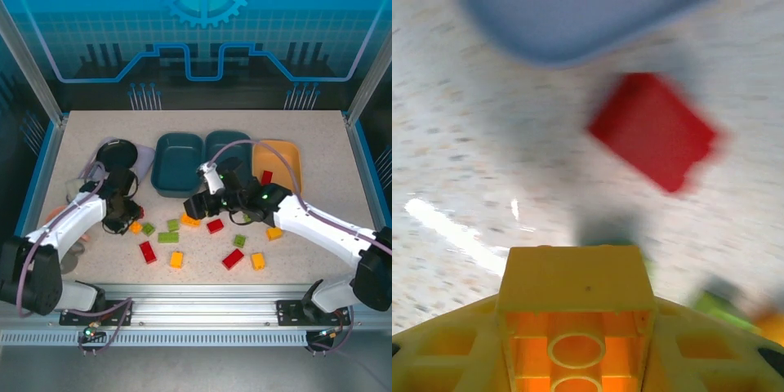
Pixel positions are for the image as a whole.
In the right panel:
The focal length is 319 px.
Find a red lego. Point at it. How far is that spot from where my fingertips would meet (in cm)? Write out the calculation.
Where the fingertips would meet: at (576, 312), depth ~ 9.3 cm
Red lego: at (654, 129), depth ~ 11.3 cm
Forward = object depth - fingertip depth = 11.3 - 9.3 = 2.0 cm
Right of the fingertips ~ 2.8 cm
Down from the fingertips ~ -5.7 cm
Total distance = sqrt(forward**2 + right**2 + down**2) = sqrt(2.0**2 + 2.8**2 + (-5.7)**2) = 6.7 cm
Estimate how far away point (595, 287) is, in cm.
6.9
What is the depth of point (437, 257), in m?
0.149
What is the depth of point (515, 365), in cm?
5.6
